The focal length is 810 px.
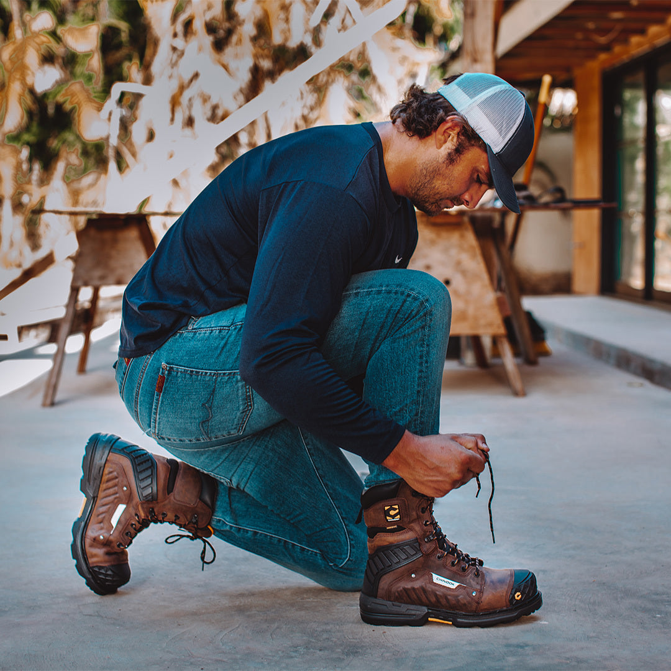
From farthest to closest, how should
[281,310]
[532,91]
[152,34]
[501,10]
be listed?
[532,91] → [152,34] → [501,10] → [281,310]

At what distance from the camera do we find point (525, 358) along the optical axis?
4.40 meters

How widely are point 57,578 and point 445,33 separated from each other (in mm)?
6819

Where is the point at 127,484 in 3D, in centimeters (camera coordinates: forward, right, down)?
(157, -41, 29)

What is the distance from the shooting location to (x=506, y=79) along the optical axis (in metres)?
8.40

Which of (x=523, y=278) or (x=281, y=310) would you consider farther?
(x=523, y=278)

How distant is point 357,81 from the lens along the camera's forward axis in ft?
16.9

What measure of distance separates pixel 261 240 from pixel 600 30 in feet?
20.2

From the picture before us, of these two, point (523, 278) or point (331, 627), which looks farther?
point (523, 278)

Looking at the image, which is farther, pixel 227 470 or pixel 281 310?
pixel 227 470

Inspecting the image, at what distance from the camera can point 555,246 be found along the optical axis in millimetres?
8344

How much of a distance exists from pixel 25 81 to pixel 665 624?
19.9ft

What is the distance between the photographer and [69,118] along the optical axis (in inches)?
250

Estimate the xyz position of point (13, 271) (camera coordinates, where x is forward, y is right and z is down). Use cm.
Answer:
(591, -236, -47)

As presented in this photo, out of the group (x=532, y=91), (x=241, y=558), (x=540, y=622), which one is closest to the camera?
(x=540, y=622)

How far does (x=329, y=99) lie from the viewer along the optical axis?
5109 millimetres

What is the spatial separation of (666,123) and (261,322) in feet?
19.9

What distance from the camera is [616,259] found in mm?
7586

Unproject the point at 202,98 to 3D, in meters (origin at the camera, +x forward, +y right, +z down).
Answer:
(5.61, -0.92, -1.65)

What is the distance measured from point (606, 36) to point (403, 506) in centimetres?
625

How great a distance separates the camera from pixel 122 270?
3637 millimetres

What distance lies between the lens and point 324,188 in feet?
4.08

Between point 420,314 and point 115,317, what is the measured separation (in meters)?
5.51
